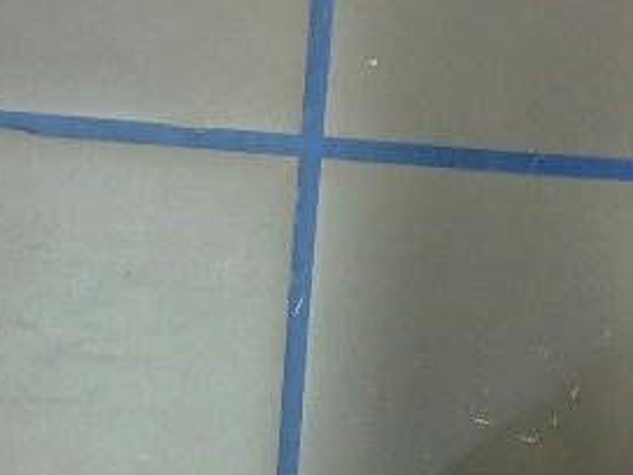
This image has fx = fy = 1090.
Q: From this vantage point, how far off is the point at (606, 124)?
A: About 47.2cm.
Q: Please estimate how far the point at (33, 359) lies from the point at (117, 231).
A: Approximately 7.2cm.
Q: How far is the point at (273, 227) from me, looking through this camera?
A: Looks like 48.6cm.
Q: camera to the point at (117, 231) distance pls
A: 48.9cm, roughly.
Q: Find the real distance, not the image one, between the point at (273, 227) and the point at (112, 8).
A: Straight line: 11.5cm.
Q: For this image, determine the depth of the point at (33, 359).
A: Its depth is about 50.2cm.
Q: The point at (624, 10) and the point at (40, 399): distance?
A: 31.3cm or so.
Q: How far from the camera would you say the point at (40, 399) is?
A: Estimated at 50.5cm.
